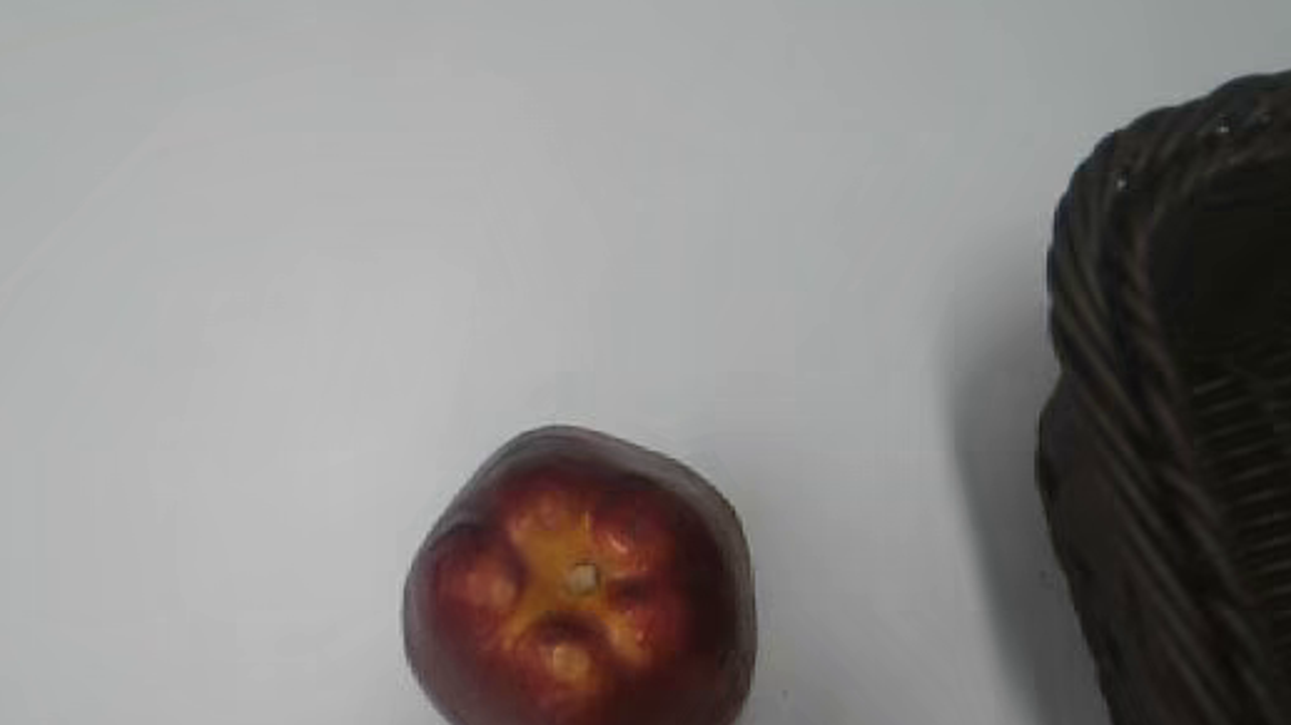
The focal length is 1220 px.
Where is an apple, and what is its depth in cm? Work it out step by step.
Position in the image: (579, 609)
Endpoints: (407, 619), (733, 619)
Size in the image = 733 - 407 = 326 px
Real size ≈ 6.4 cm
Depth = focal length · real size / size in the image = 1220 · 6.4 / 326 = 24.0 cm
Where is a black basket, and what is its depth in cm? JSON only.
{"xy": [1234, 472], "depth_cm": 32.0}
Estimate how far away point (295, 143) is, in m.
0.311
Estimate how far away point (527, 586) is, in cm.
22.9
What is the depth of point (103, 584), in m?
0.288
